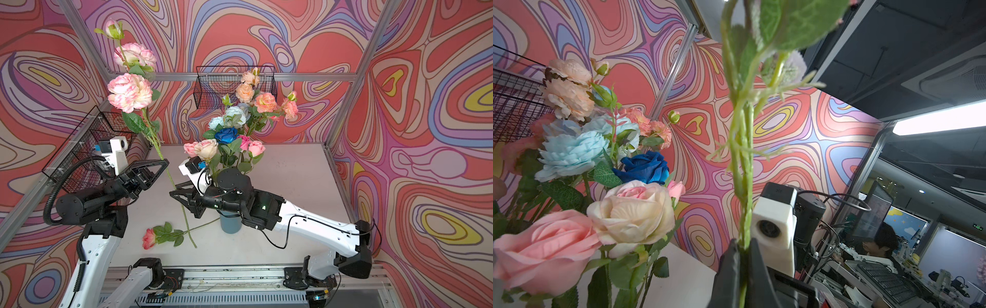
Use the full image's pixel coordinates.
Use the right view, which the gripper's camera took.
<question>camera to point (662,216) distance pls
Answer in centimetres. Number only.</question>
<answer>18</answer>
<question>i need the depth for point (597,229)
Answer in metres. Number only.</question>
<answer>0.14</answer>
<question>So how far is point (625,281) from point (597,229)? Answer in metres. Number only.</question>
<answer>0.07</answer>
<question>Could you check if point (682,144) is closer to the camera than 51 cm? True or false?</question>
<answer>false</answer>
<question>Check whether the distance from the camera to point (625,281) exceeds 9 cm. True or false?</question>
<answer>true</answer>
